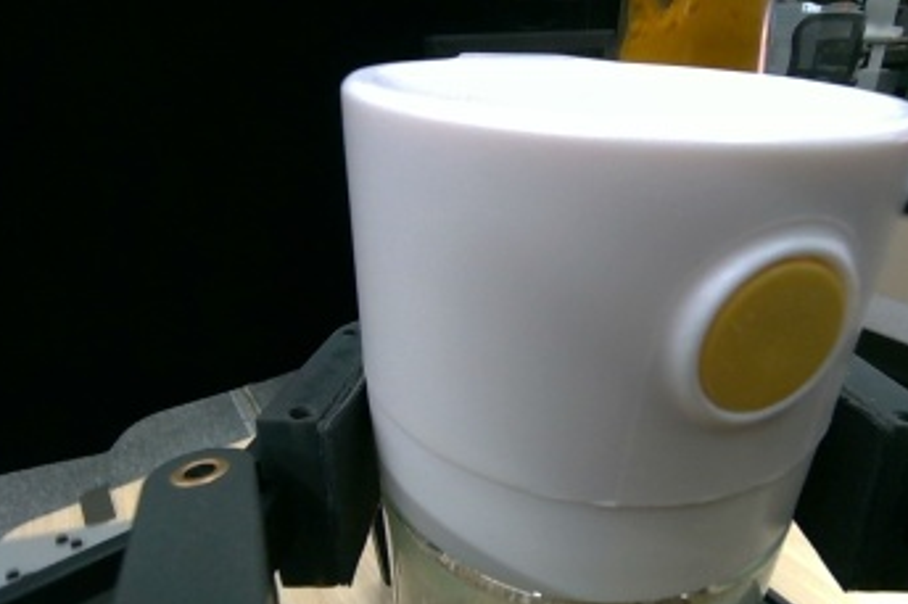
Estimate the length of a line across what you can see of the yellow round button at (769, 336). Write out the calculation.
True size ≈ 1.6 cm
Endpoints: (709, 397), (836, 270)
Apparent size = √((836 − 709)² + (397 − 270)²) = 180 px
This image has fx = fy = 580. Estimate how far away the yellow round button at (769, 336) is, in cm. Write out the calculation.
Depth = focal length × true size ÷ apparent size = 580 × 1.6 ÷ 180 = 5.2 cm
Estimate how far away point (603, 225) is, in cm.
4.8
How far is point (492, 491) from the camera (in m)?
0.063
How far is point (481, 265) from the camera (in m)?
0.052
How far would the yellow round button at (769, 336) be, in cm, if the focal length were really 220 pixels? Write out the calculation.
Depth = focal length × true size ÷ apparent size = 220 × 1.6 ÷ 180 = 2.0 cm
